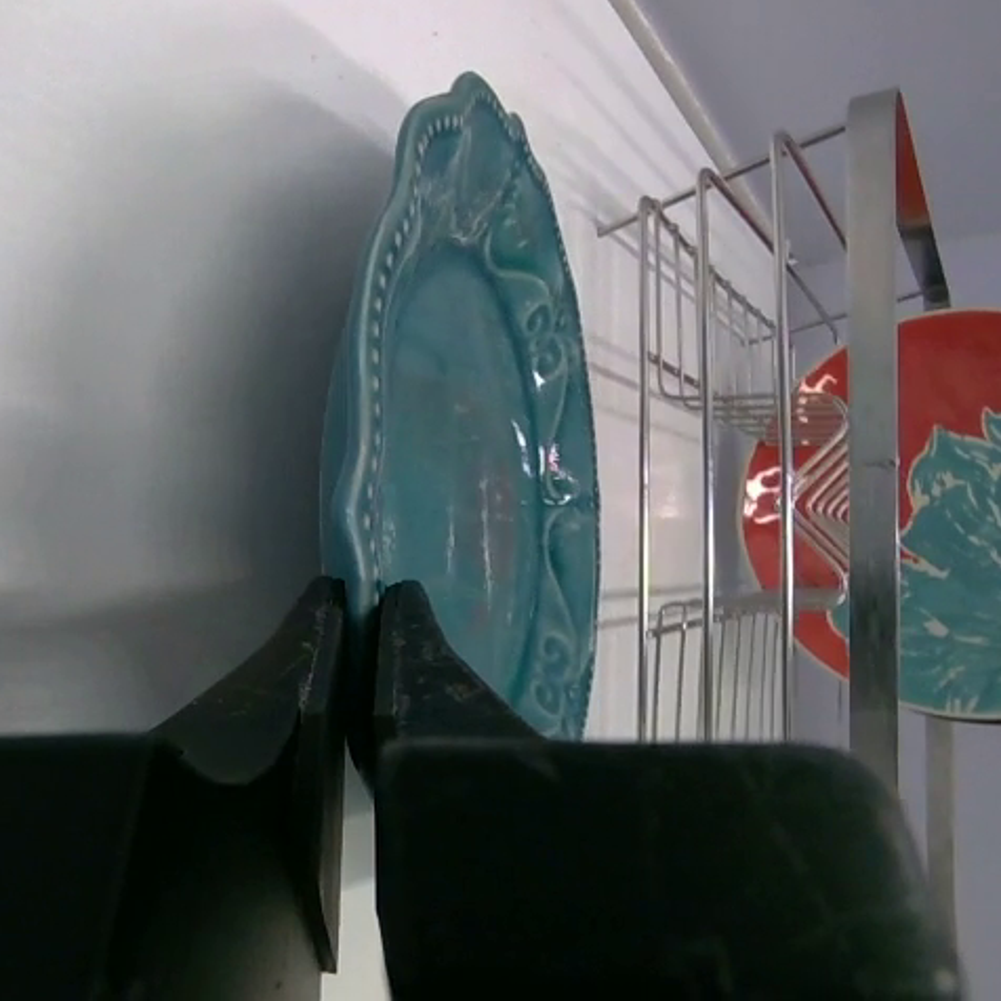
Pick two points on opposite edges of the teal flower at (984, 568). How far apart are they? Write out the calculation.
Physical span: about 16.1 cm
Edges: (984, 415), (984, 718)
Span in the image = 718 - 415 = 303 px
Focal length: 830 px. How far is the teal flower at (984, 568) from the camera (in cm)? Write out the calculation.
Distance from the camera = focal length * physical span / span in the image = 830 * 16.1 / 303 = 44.1 cm
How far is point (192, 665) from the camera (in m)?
0.17
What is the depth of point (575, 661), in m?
0.24
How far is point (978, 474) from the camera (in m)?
0.44
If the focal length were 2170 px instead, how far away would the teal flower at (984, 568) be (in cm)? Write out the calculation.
Distance from the camera = focal length * physical span / span in the image = 2170 * 16.1 / 303 = 115.3 cm
